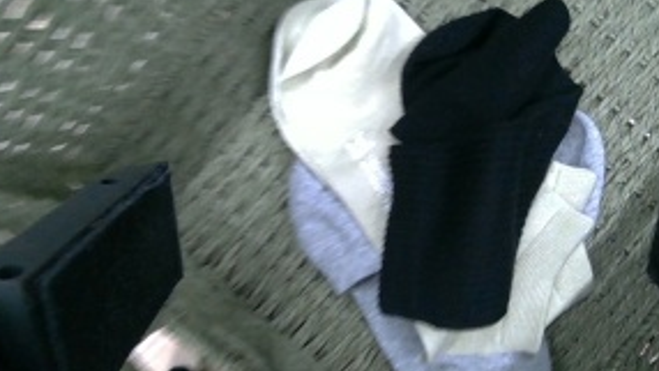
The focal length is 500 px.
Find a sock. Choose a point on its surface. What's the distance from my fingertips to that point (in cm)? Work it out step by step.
Where the fingertips would meet: pixel (424, 191), depth ≈ 11.2 cm
Sock: pixel (489, 93), depth ≈ 19.0 cm
Ahead = object depth − fingertip depth = 19.0 − 11.2 = 7.8 cm
Right of the fingertips ≈ 3.2 cm
Down from the fingertips ≈ -3.6 cm
Straight-line distance = √(ahead² + right² + down²) = √(7.8² + 3.2² + (-3.6)²) = 9.2 cm
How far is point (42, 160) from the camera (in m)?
0.20
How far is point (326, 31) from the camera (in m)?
0.22
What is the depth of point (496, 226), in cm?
18.2
